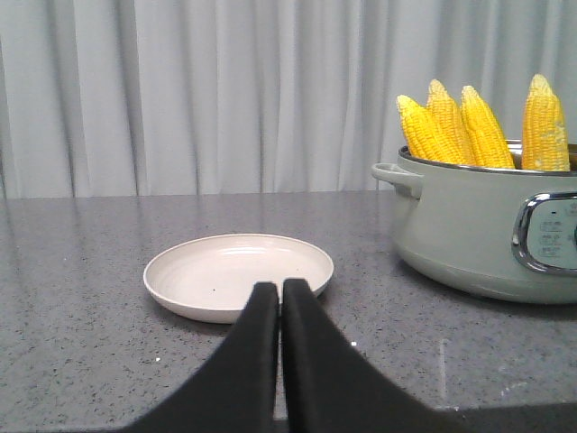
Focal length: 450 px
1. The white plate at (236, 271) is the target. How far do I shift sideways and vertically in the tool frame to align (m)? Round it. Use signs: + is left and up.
(+0.04, -0.19)
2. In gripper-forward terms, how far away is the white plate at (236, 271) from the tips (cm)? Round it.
33
